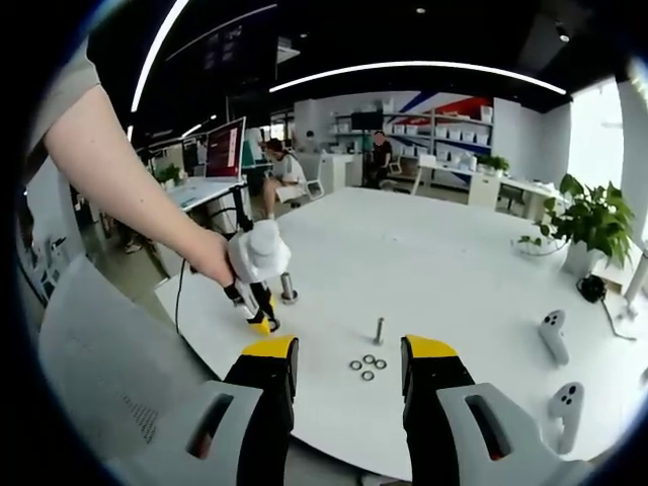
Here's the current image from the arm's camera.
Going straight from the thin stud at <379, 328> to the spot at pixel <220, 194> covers 0.637 m.
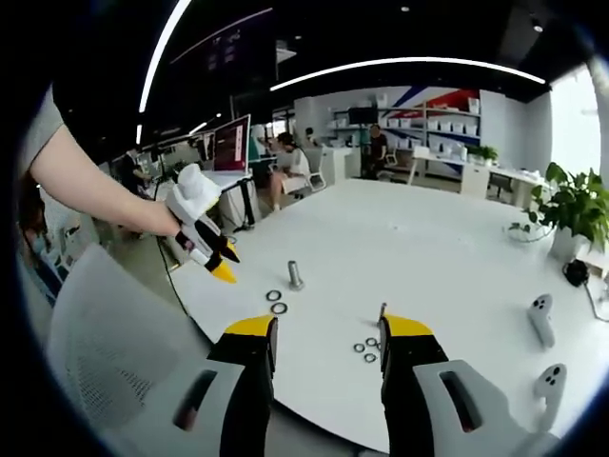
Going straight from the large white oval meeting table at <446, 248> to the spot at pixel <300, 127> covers 6.545 m.
